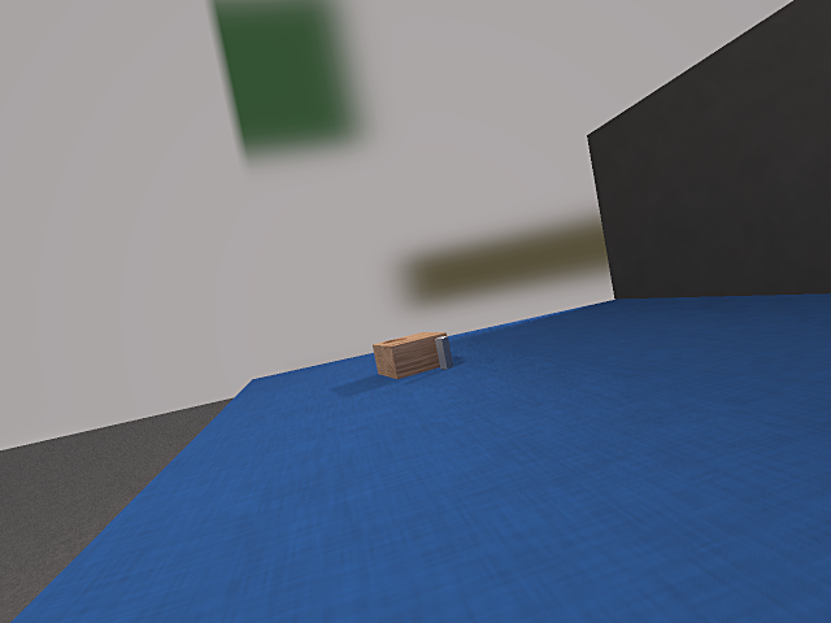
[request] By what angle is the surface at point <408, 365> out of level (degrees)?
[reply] Approximately 90 degrees.
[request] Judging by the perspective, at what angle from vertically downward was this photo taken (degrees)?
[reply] Approximately 87 degrees.
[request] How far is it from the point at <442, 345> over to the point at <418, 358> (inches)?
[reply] Approximately 1.9 inches.
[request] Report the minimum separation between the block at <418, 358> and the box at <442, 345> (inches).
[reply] Approximately 0.6 inches.
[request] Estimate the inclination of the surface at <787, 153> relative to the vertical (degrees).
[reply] Approximately 0 degrees.
